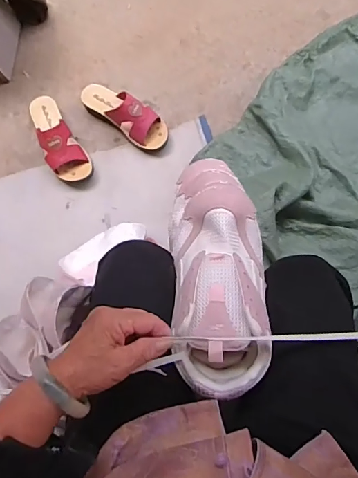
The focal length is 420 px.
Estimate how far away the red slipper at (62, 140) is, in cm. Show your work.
Opposite edges: (33, 100), (83, 181)
Real span parallel to the image plane ≈ 21.7 cm
Span in pixels = √((83 − 33)² + (181 − 100)²) = 95 px
Depth = focal length × real span ÷ span in pixels = 420 × 21.7 ÷ 95 = 95.9 cm
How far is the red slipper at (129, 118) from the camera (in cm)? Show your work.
Opposite edges: (87, 85), (165, 144)
Real span parallel to the image plane ≈ 22.5 cm
Span in pixels = √((165 − 87)² + (144 − 85)²) = 98 px
Depth = focal length × real span ÷ span in pixels = 420 × 22.5 ÷ 98 = 96.4 cm
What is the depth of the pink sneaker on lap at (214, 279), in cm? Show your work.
Opposite edges: (204, 158), (227, 399)
Real span parallel to the image plane ≈ 30.1 cm
Span in pixels = √((227 − 204)² + (399 − 158)²) = 242 px
Depth = focal length × real span ÷ span in pixels = 420 × 30.1 ÷ 242 = 52.2 cm
